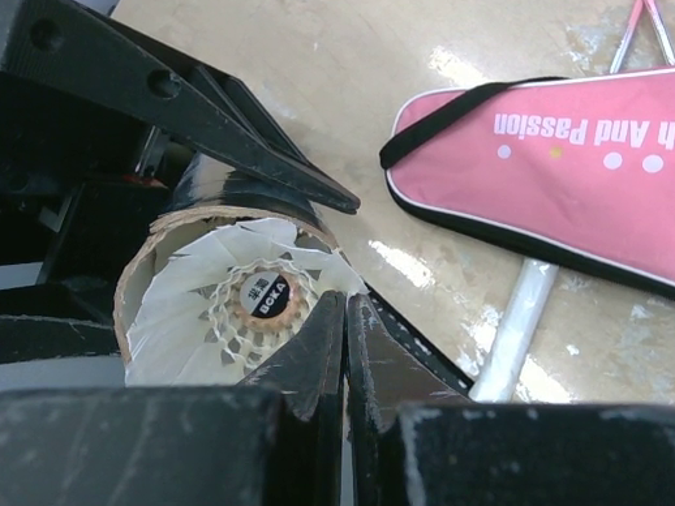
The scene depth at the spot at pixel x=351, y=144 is 19 in.
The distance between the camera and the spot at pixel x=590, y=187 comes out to 14 in.
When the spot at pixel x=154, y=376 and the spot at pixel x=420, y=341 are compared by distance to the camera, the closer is the spot at pixel x=154, y=376.
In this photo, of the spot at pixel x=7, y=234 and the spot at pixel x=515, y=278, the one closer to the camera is the spot at pixel x=7, y=234.
